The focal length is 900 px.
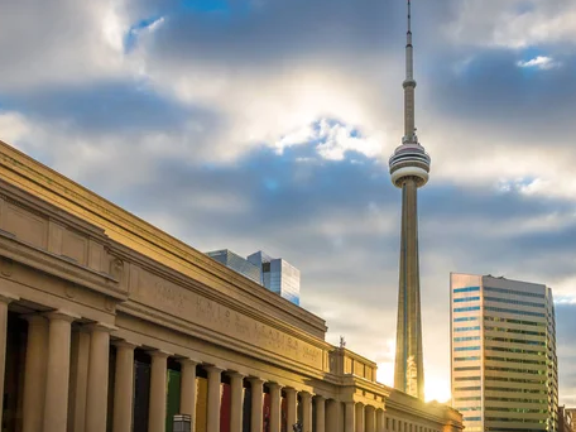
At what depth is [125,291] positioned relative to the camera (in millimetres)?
57480

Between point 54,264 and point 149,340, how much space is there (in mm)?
16926

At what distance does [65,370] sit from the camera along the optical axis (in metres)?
50.5

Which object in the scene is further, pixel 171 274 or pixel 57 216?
pixel 171 274

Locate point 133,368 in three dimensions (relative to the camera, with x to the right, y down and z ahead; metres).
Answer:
(-11.07, 10.90, 65.02)

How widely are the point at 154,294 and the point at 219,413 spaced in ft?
49.6

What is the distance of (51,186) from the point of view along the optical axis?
67422 millimetres

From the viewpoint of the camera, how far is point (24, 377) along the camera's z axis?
5218 cm

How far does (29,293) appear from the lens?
159 feet

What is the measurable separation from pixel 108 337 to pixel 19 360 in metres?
5.33

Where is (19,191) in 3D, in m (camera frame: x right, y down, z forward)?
(-14.74, -1.35, 49.86)

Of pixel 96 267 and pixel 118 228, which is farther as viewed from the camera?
pixel 118 228

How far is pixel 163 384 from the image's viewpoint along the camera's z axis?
219 ft

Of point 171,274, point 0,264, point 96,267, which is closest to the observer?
point 0,264

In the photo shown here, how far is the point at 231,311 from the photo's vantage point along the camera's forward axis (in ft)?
257

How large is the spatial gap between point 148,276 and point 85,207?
32.4ft

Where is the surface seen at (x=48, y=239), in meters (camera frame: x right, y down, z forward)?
(-13.73, 1.34, 52.09)

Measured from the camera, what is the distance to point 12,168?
206ft

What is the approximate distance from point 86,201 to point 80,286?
20797 mm

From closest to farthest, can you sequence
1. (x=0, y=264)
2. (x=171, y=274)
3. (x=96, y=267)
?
(x=0, y=264) → (x=96, y=267) → (x=171, y=274)

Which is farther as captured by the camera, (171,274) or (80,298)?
(171,274)

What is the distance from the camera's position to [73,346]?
54.4 m

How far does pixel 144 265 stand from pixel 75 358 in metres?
12.0
